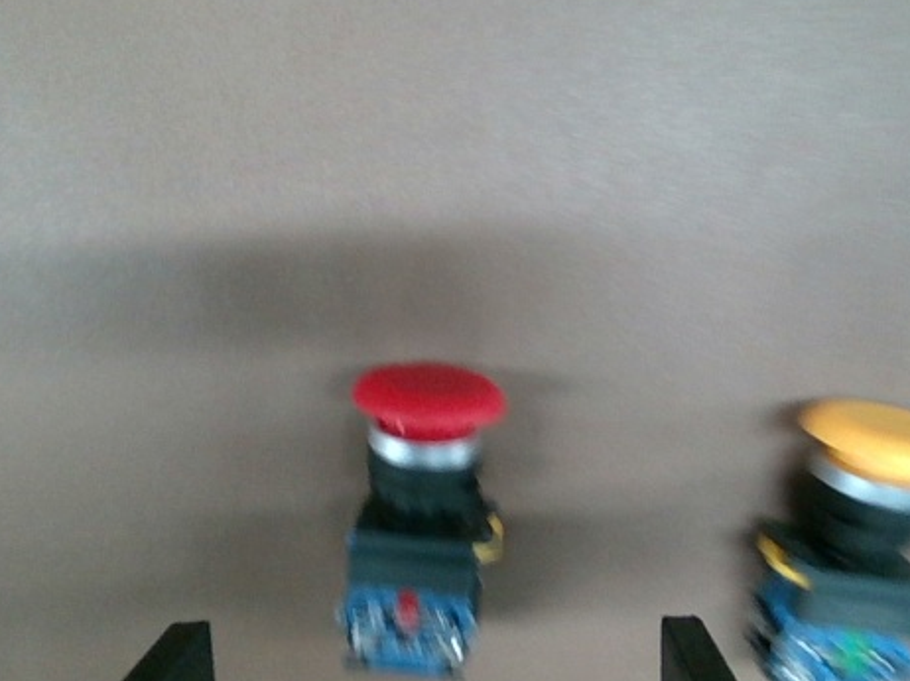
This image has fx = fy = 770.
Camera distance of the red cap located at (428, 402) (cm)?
~18.5 cm.
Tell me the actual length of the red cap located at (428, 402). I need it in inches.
~1.5 in.
